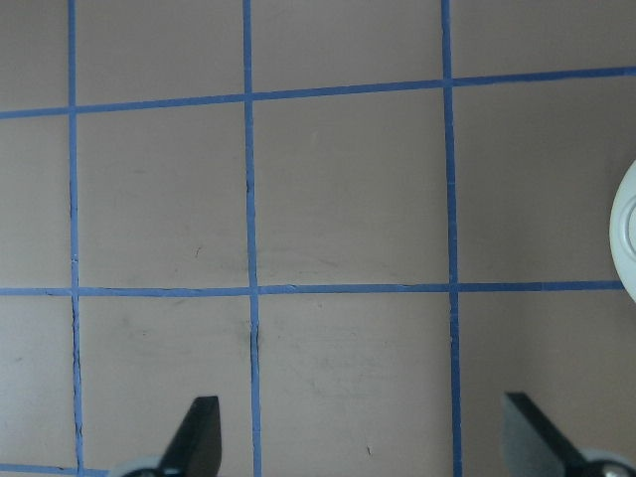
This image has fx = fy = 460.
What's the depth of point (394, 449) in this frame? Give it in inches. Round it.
21 in
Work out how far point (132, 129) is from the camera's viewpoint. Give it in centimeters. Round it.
59 cm
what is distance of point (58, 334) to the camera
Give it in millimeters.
605 mm
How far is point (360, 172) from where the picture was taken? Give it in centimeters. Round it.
55 cm
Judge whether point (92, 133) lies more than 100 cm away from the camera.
no
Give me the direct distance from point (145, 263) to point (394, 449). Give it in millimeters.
382 mm
